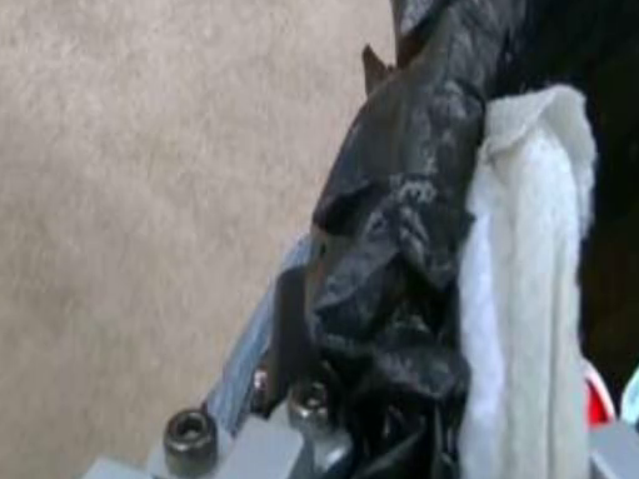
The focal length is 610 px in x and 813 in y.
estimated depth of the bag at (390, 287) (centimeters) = 9.9
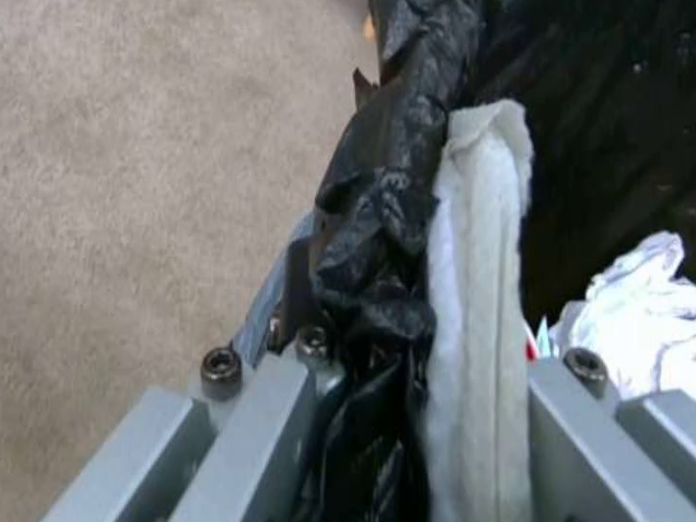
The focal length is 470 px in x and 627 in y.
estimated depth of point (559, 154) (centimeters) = 19.9
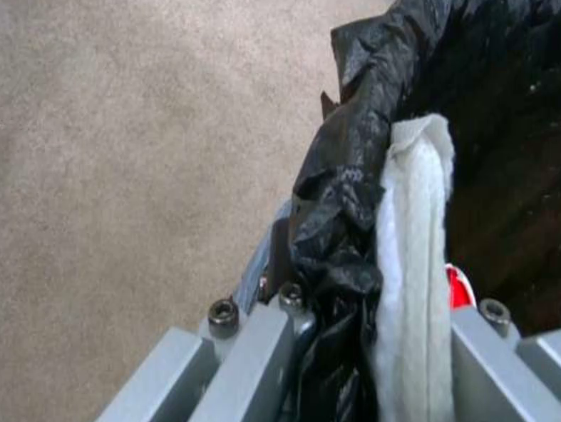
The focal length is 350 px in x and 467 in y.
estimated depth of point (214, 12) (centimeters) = 73.6
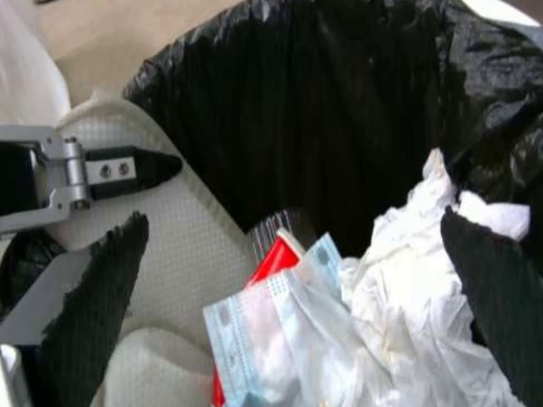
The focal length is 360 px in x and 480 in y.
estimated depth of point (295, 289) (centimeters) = 18.0
